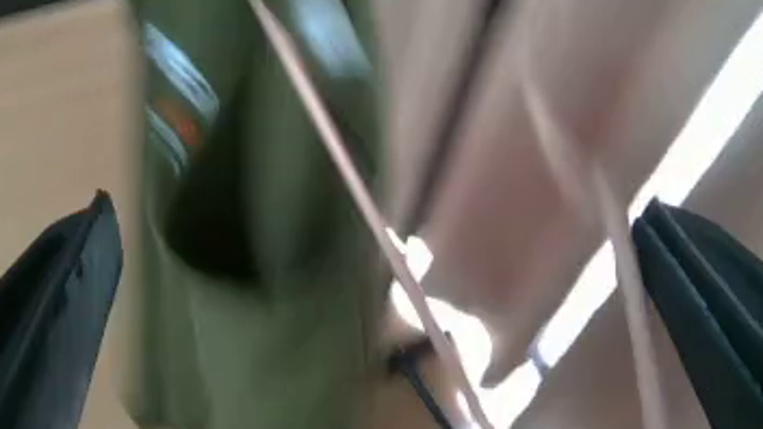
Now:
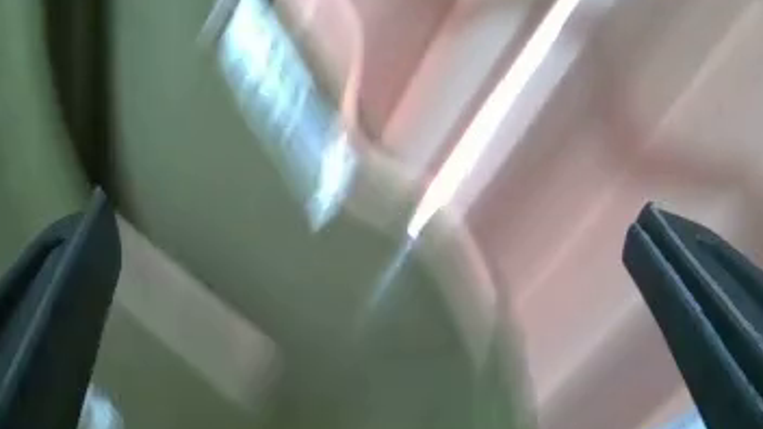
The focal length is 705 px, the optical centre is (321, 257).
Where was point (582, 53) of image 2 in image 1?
out of view
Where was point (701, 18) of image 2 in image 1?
out of view
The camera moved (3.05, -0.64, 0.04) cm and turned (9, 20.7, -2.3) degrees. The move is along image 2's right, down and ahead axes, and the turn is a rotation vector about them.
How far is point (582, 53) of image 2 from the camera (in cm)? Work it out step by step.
Match in image 1: out of view, so can't triangulate
Depth by eye ≈ 47.8 cm
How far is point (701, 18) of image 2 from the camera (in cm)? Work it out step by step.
Match in image 1: out of view, so can't triangulate
Depth by eye ≈ 44.3 cm
